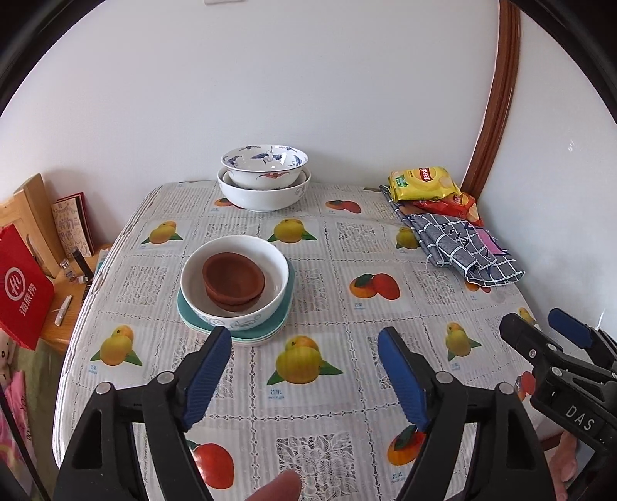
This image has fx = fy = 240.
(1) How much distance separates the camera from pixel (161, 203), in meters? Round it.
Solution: 0.47 m.
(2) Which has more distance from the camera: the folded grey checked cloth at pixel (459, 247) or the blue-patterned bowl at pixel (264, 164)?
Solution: The blue-patterned bowl.
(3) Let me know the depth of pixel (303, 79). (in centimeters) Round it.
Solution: 43 cm.
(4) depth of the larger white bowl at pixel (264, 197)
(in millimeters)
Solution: 409 mm.
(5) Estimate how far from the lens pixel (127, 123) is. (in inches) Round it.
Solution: 16 in.
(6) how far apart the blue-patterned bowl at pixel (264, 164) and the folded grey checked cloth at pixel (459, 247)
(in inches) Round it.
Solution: 18 in.
